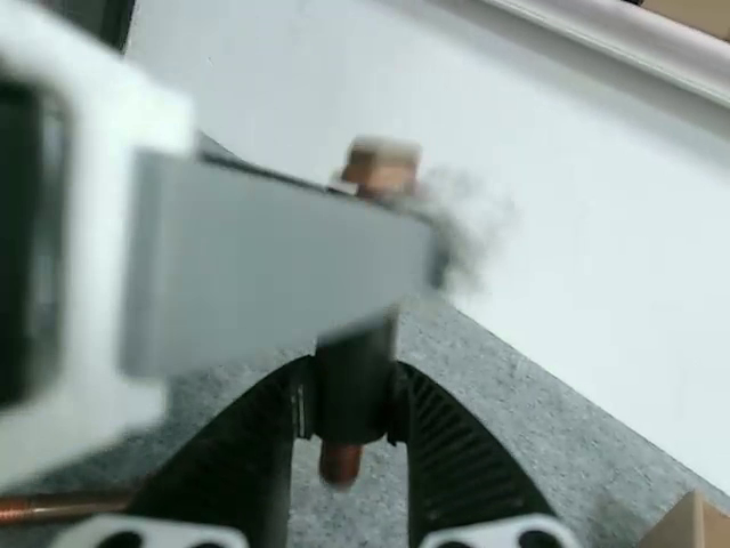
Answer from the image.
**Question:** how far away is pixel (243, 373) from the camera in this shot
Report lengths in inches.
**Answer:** 10.9

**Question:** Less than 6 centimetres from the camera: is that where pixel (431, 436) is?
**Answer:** No.

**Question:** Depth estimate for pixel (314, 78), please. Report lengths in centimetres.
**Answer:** 50.7

